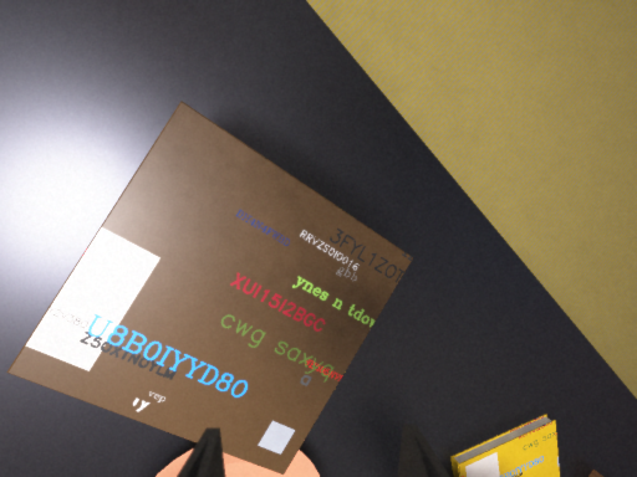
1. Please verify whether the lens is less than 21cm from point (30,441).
No.
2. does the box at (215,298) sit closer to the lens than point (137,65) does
Yes.
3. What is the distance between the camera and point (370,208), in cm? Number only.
32.4
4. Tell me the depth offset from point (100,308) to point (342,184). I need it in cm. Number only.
12.1
